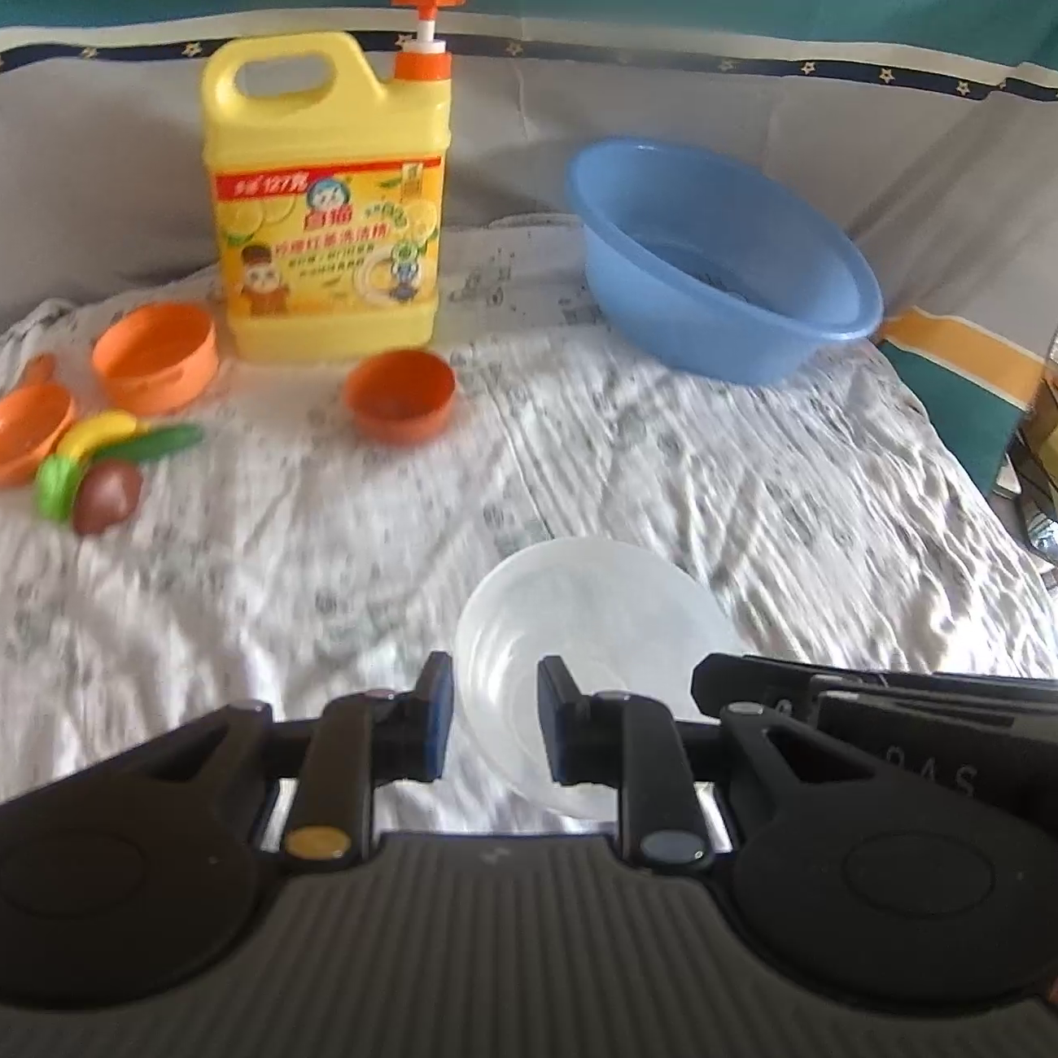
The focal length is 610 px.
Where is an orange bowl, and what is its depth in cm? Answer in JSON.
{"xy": [399, 395], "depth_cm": 36.9}
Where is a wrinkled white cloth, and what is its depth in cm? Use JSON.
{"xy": [324, 570], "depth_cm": 30.4}
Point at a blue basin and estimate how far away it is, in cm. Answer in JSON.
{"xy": [719, 260], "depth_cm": 53.4}
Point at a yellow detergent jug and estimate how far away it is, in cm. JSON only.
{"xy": [324, 237], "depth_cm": 33.1}
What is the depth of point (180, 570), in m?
0.292
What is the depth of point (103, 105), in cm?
32.7
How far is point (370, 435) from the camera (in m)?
0.348
